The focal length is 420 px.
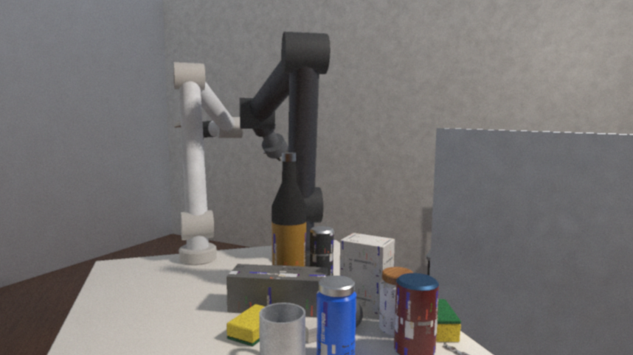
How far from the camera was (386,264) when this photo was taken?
2.599ft

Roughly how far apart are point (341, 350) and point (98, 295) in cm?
56.2

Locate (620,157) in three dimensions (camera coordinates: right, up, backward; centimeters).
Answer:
(59.6, 4.0, -83.2)

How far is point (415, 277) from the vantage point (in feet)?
2.230

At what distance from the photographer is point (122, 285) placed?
0.945 metres

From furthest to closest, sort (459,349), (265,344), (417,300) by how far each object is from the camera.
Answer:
1. (459,349)
2. (417,300)
3. (265,344)

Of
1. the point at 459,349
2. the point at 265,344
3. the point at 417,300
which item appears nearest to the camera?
the point at 265,344

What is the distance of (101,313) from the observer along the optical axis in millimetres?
808

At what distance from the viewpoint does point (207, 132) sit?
4.760ft

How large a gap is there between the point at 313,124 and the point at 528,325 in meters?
0.739

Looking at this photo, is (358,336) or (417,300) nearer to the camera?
(417,300)

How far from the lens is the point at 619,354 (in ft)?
2.785

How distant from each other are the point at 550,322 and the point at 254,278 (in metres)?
0.715

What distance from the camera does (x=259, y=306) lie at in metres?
0.780

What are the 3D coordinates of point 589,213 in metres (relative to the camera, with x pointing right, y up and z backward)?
(0.577, -0.076, -0.899)

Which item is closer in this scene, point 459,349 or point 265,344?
point 265,344

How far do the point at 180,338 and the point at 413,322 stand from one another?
392mm

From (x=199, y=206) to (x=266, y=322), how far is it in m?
0.572

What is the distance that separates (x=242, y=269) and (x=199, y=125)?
461 millimetres

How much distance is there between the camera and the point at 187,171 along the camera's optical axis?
1.101 meters

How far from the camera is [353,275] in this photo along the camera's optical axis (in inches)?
31.80

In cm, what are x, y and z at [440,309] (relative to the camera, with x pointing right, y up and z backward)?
(22.1, -23.5, -75.1)
